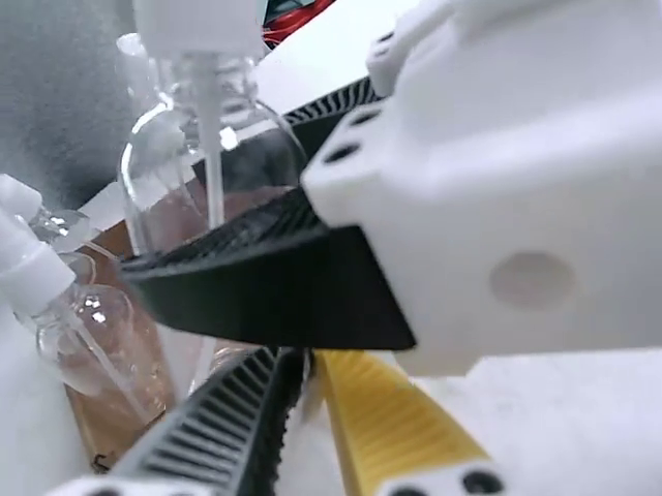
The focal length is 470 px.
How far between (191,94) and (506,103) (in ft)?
0.208

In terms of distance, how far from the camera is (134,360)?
204 millimetres

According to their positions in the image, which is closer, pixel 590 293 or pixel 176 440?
pixel 590 293

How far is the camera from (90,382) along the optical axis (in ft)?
0.614

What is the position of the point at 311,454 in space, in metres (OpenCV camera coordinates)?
(-0.009, 0.092, 0.212)

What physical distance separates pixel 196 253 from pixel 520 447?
16.3 cm

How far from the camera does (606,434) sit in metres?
0.178

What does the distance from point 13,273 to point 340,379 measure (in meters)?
0.117

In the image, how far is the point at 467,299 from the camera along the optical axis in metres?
0.057

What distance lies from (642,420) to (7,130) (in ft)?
1.490

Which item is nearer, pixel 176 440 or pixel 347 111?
pixel 176 440

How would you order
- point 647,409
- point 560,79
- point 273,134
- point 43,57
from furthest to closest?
point 43,57 > point 647,409 > point 273,134 > point 560,79

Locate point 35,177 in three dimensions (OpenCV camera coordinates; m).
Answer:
(-0.254, -0.063, 0.402)

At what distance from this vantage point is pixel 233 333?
0.244 ft

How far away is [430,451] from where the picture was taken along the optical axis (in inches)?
3.26

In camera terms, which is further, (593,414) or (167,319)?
(593,414)

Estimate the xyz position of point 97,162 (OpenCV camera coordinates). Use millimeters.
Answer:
(-213, -80, 427)

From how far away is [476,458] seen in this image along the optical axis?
0.261 feet

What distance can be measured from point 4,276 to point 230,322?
11.9cm

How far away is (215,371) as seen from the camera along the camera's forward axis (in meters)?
0.109

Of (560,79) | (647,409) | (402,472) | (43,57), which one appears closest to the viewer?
(560,79)

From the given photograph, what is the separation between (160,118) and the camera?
9.7 centimetres
